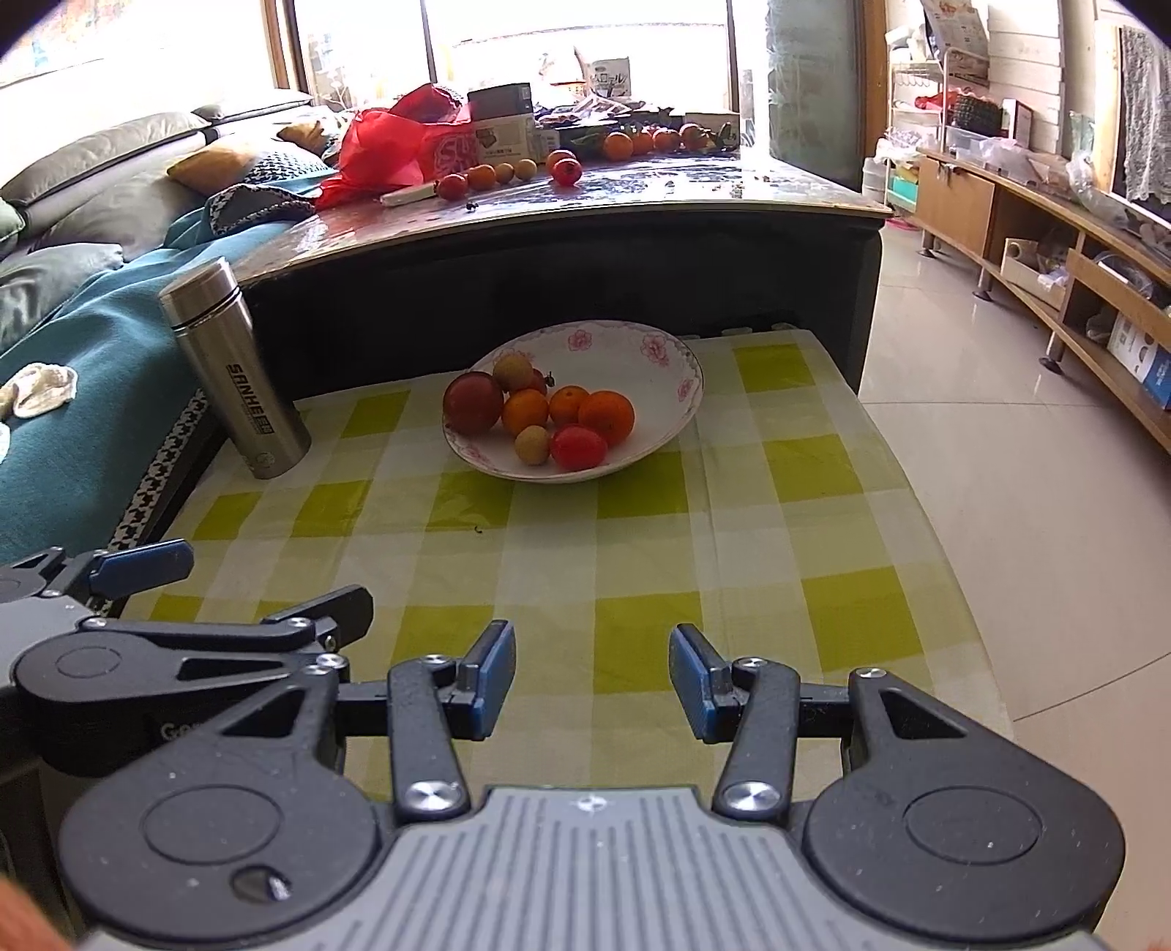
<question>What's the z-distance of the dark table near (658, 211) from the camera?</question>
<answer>Roughly 365 millimeters.</answer>
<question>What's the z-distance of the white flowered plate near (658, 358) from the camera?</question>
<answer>Roughly 402 millimeters.</answer>
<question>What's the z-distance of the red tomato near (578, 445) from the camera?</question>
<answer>Roughly 334 millimeters.</answer>
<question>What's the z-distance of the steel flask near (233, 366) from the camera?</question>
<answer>Roughly 340 millimeters.</answer>
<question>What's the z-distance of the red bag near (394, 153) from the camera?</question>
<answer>Roughly 564 millimeters.</answer>
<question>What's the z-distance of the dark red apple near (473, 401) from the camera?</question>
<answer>Roughly 355 millimeters.</answer>
